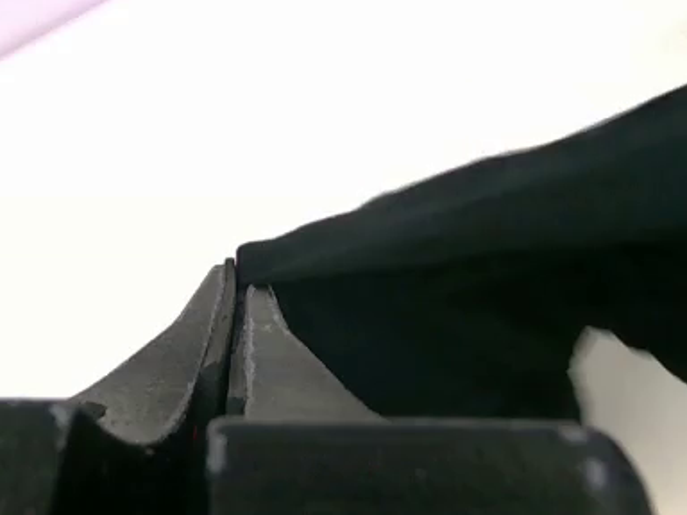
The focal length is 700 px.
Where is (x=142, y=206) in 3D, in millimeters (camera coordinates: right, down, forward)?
(-132, -33, 448)

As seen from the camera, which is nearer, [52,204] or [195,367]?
[195,367]

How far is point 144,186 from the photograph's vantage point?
17.79 inches

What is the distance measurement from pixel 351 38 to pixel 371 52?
0.059 ft

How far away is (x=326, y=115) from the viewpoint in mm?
460

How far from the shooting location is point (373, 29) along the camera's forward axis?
0.476 m

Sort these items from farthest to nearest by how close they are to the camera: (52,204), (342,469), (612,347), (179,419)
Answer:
(52,204), (612,347), (179,419), (342,469)

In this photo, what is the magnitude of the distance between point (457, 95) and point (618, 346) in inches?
7.06

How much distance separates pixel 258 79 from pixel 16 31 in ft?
0.572

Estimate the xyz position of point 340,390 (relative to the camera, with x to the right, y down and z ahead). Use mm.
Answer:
(-1, 16, 86)

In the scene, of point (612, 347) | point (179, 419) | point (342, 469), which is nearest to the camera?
point (342, 469)

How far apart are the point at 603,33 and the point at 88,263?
1.208 ft

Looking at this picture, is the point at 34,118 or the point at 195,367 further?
the point at 34,118

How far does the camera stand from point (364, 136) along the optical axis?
455 mm

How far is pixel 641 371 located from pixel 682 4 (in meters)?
0.244

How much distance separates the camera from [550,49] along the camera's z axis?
46.5cm

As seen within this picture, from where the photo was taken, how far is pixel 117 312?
1.410 feet

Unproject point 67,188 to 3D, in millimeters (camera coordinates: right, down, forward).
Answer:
(-187, -46, 455)

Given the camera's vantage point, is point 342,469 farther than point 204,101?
No

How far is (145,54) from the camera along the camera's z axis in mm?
480

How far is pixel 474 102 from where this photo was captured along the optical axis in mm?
457

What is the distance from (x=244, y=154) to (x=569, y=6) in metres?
0.240

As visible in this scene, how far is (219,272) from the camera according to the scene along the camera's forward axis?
0.139 meters
